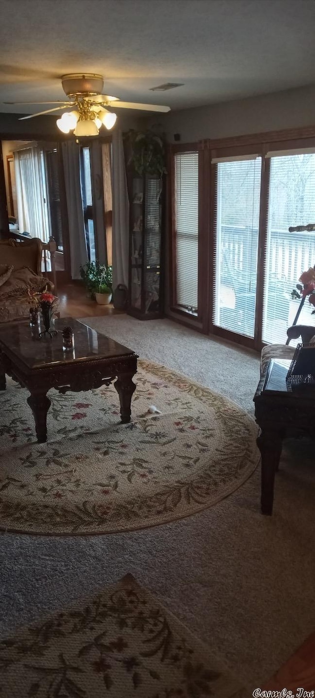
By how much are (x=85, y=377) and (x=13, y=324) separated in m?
1.31

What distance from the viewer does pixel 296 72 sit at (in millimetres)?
3775

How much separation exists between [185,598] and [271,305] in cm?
340

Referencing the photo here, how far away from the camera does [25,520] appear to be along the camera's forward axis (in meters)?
2.75

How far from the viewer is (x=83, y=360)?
11.5 feet

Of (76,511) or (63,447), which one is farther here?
(63,447)

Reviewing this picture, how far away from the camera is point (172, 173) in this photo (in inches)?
250

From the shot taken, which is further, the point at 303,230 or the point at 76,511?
the point at 303,230

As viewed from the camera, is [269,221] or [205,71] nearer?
[205,71]

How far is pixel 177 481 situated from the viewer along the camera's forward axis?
3.08 meters

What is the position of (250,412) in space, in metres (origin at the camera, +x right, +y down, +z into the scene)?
(0.68, 0.46, 4.02)

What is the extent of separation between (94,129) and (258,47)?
1368 millimetres

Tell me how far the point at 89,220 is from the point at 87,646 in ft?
26.2

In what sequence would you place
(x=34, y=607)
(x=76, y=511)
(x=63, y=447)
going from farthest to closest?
(x=63, y=447), (x=76, y=511), (x=34, y=607)

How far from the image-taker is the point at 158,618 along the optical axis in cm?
212

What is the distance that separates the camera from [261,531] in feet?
8.64

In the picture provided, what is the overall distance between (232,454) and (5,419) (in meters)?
1.65

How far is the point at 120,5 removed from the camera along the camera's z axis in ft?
7.72

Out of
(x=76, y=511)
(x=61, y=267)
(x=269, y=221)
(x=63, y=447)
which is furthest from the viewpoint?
(x=61, y=267)

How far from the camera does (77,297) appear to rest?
846 centimetres

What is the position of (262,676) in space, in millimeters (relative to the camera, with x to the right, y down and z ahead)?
(359, 1119, 1874)

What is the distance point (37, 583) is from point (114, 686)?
622 millimetres

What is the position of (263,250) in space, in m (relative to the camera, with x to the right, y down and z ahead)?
(0.99, -0.92, 5.12)
